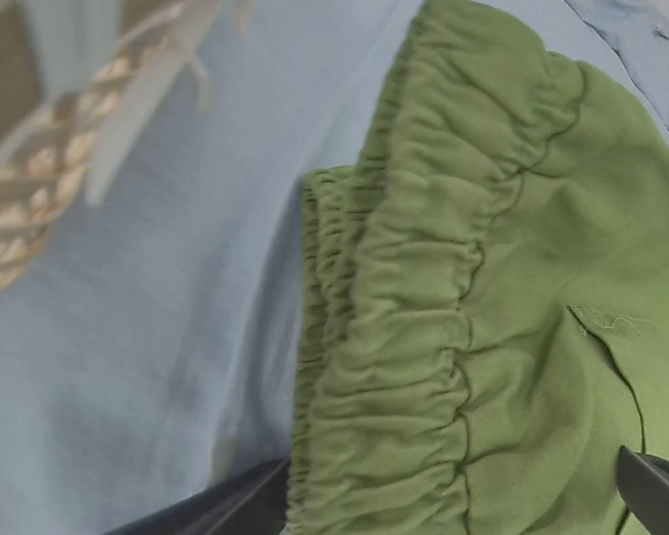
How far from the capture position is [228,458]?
0.074 metres

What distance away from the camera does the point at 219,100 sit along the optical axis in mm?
98

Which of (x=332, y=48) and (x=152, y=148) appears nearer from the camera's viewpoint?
(x=152, y=148)

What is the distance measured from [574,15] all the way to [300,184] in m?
0.440

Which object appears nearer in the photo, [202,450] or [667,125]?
[202,450]

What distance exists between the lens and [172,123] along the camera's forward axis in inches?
3.57

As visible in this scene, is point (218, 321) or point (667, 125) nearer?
point (218, 321)

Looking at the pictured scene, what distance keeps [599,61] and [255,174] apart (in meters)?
0.416

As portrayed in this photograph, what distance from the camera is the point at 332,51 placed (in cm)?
12.1

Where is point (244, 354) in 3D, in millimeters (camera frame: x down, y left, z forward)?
(20, 21, 83)

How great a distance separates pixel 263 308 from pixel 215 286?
12 millimetres

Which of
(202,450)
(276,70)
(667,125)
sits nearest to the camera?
(202,450)

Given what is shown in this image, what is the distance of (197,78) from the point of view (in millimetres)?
97

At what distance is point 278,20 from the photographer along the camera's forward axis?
11.5cm

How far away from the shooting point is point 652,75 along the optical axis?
13.24 inches

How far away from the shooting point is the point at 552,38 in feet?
0.753

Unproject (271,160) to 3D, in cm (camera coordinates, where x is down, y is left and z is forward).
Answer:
(-2.9, 1.8, 10.0)

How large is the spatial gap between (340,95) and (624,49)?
0.491m

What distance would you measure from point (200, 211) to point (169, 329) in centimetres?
2.9

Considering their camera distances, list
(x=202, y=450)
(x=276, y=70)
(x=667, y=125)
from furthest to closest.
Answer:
1. (x=667, y=125)
2. (x=276, y=70)
3. (x=202, y=450)

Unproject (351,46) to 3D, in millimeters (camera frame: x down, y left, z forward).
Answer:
(-85, -2, 126)

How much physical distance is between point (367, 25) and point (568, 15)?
333 millimetres

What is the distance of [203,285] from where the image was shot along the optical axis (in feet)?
0.275
